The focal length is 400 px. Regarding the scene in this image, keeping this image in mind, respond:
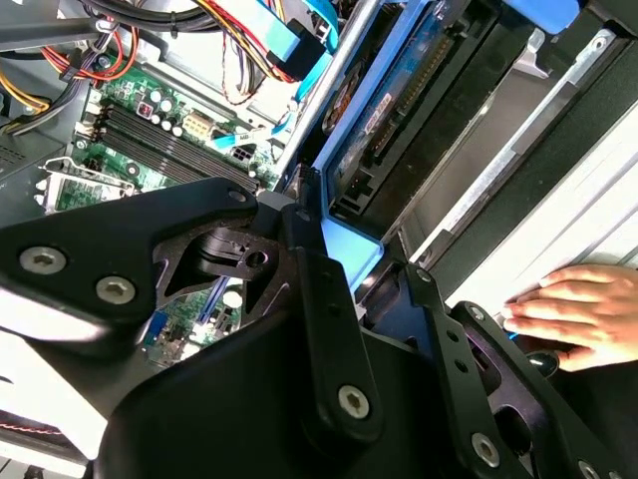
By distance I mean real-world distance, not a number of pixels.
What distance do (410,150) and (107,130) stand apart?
0.270 m

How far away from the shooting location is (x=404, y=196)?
0.460 ft

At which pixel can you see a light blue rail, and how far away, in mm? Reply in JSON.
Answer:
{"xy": [349, 254], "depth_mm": 142}

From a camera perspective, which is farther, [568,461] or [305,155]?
[305,155]

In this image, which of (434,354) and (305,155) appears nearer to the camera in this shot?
(434,354)

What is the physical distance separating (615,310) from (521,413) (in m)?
0.349

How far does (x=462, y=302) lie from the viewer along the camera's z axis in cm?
12.2

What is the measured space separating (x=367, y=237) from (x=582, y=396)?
1.692 feet

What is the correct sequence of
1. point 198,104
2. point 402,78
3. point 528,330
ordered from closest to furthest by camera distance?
point 402,78 → point 198,104 → point 528,330

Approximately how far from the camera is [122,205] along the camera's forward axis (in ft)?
0.276

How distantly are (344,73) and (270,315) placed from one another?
4.92 inches

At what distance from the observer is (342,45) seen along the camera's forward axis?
16.6 cm

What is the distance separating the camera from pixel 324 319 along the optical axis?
7.8 centimetres

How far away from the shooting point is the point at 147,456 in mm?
50

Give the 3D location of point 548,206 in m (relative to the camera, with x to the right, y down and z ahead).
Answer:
(0.210, -0.028, 0.355)

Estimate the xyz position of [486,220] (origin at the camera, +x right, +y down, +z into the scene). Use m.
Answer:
(0.075, -0.008, 0.173)

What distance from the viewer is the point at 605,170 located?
1.102 feet

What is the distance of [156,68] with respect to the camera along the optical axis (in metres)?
0.299
